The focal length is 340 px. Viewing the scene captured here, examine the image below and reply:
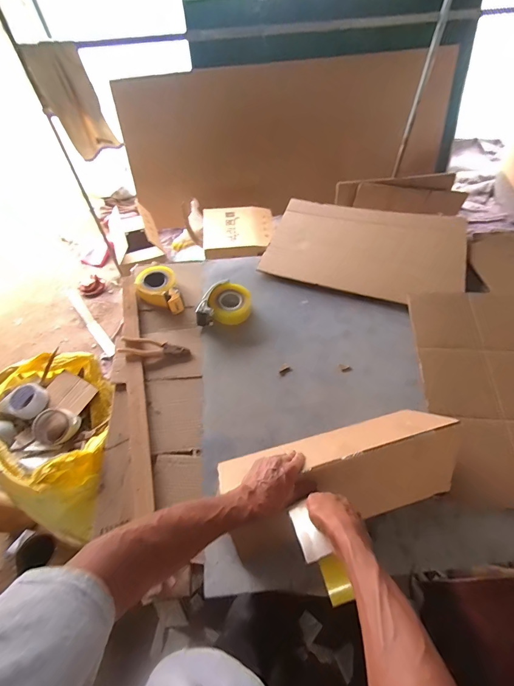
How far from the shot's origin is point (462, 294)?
1019 millimetres

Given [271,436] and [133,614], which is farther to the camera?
[133,614]

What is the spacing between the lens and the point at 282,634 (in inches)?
43.34

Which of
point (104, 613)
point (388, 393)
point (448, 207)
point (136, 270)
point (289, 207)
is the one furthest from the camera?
point (448, 207)

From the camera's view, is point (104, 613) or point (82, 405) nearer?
point (104, 613)

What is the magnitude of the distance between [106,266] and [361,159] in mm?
1868

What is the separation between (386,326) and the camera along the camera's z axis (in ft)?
3.28

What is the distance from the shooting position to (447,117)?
7.080ft

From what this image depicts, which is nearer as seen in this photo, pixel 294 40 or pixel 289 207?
pixel 289 207

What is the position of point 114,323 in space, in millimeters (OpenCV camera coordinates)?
(-791, -110, 1886)

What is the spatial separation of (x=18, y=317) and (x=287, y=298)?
1.67m

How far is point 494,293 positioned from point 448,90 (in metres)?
1.80

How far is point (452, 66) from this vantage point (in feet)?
6.40

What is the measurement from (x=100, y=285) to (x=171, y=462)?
62.76 inches

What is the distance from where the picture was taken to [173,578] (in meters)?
0.67

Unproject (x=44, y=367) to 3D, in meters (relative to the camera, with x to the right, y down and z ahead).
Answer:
(-0.633, 0.073, 1.009)

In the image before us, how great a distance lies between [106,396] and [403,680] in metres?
0.87

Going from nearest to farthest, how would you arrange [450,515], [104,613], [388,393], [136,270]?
[104,613], [450,515], [388,393], [136,270]

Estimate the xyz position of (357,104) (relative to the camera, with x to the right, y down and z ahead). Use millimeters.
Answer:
(626, -1484, 2113)

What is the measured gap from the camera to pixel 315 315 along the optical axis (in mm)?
1059

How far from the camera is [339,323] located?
3.443 feet

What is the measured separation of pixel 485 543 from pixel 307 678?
827 millimetres

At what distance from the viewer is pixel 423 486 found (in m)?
0.69
